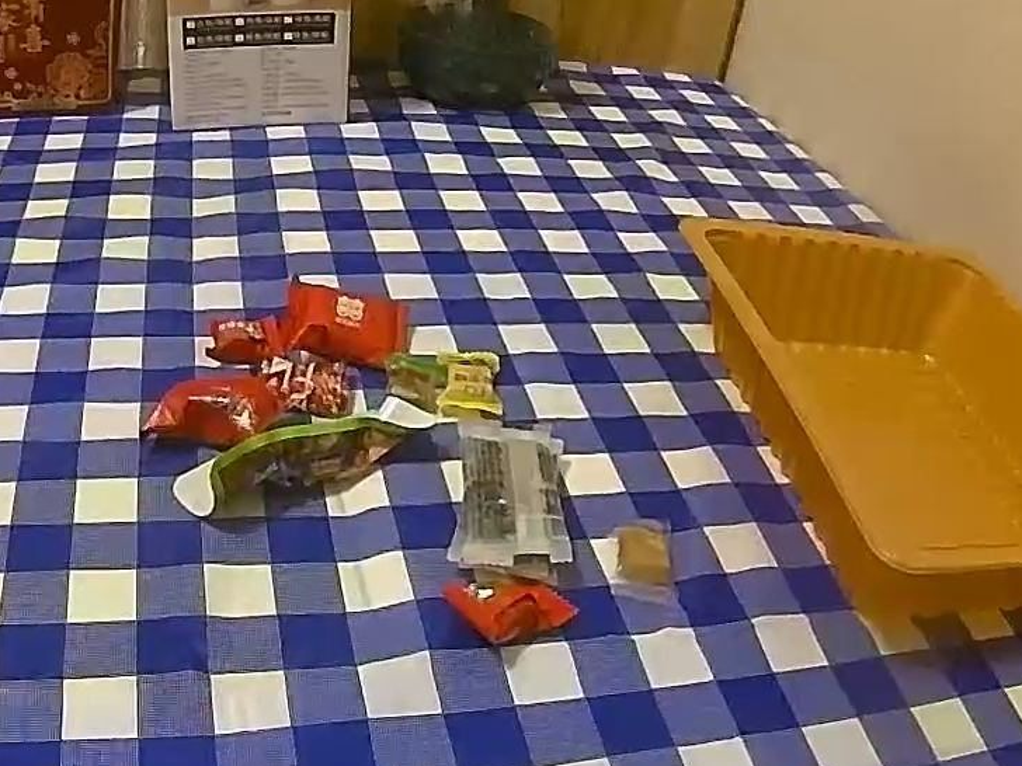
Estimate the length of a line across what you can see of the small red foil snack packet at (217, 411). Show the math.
Actual size ≈ 6.0 cm
Endpoints: (150, 415), (283, 409)
Size in the image = √((283 − 150)² + (415 − 409)²) = 133 px
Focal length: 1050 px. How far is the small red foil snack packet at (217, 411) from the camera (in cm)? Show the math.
Distance = focal length × actual size ÷ size in the image = 1050 × 6.0 ÷ 133 = 47.4 cm
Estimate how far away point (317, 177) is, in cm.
67.2
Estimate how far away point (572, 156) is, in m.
0.745
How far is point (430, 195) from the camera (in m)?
0.668
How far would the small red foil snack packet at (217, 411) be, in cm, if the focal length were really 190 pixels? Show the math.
Distance = focal length × actual size ÷ size in the image = 190 × 6.0 ÷ 133 = 8.6 cm
